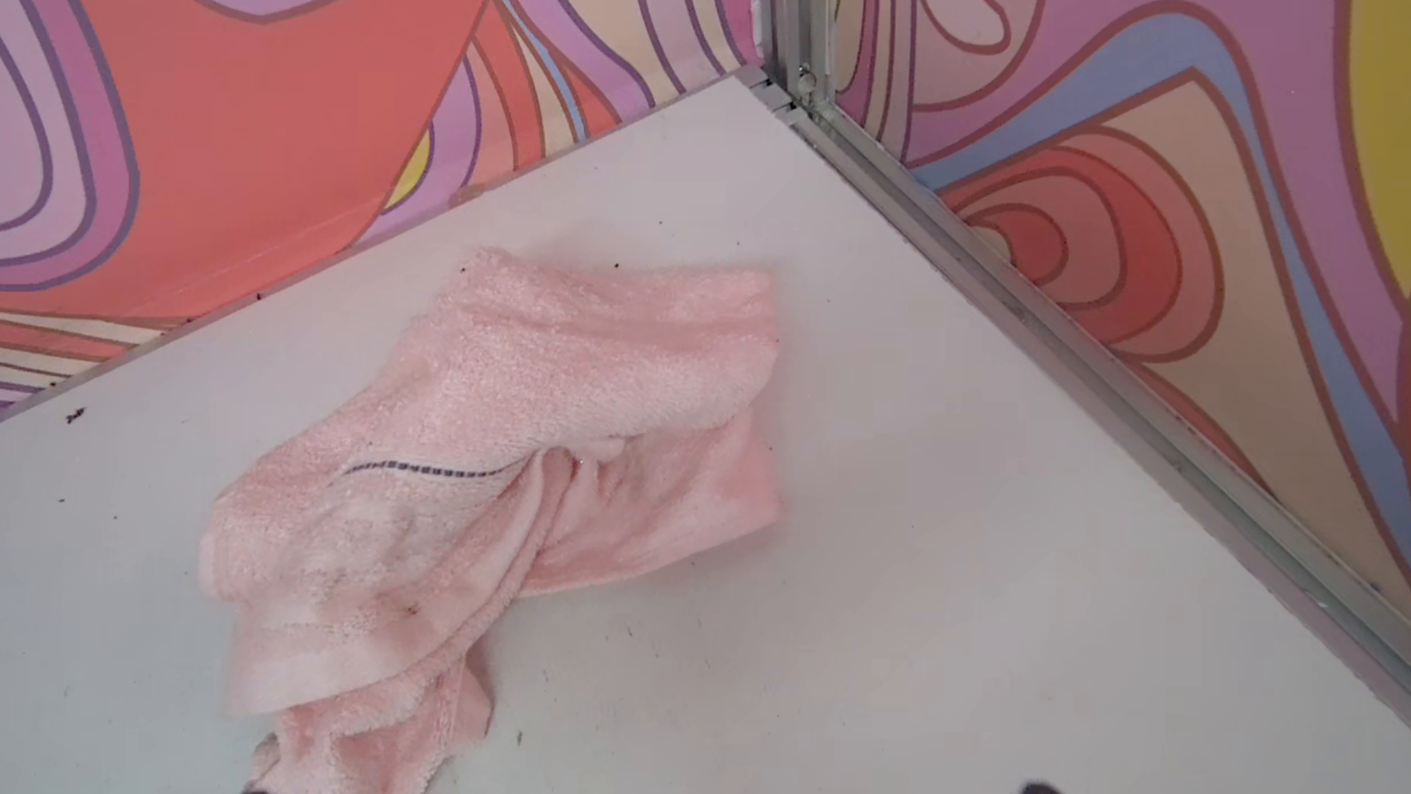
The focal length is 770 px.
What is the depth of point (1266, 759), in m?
0.23
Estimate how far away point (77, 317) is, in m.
0.44
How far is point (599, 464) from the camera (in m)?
0.31
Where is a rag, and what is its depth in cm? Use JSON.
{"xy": [530, 470], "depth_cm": 28.3}
